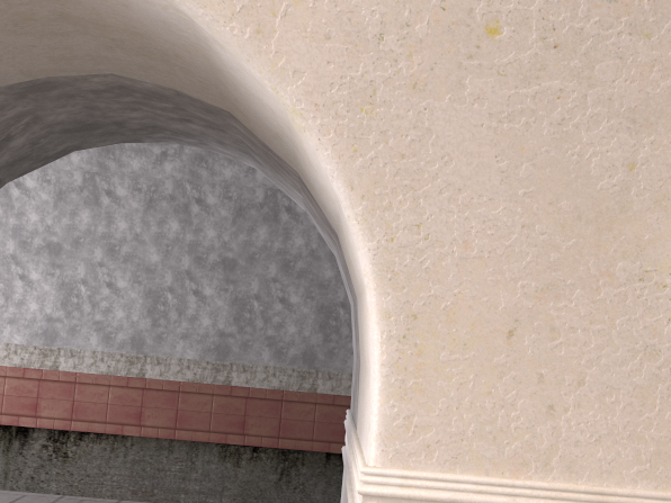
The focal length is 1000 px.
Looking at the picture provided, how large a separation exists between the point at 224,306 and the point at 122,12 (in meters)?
8.01

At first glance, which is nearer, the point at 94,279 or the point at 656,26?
the point at 656,26

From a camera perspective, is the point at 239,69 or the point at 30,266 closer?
the point at 239,69

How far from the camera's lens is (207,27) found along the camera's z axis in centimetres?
328

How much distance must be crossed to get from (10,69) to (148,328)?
7.19 meters

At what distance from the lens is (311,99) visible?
3.32 m

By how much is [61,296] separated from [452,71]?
9.15m

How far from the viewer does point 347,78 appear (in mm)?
3291

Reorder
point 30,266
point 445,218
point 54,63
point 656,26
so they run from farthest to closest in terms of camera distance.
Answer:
point 30,266, point 54,63, point 445,218, point 656,26

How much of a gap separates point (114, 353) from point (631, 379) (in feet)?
29.3

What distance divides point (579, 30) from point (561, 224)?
66 centimetres

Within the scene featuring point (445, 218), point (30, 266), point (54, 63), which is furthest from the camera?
point (30, 266)

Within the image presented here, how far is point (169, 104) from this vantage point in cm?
536

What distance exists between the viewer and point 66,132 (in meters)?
6.07

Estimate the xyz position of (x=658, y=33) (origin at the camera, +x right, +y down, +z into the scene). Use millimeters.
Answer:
(1036, -702, 3189)

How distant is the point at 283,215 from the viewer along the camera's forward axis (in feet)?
36.7

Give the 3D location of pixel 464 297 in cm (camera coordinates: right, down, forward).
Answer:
(45, 16, 349)

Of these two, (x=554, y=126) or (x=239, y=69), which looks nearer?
(x=554, y=126)

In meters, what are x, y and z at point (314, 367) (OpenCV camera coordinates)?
(-0.24, 1.35, 11.65)

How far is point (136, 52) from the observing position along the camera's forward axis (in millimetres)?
4356

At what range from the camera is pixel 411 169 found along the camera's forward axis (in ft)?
11.1

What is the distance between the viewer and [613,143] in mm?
3343

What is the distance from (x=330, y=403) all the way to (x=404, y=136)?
8557 millimetres
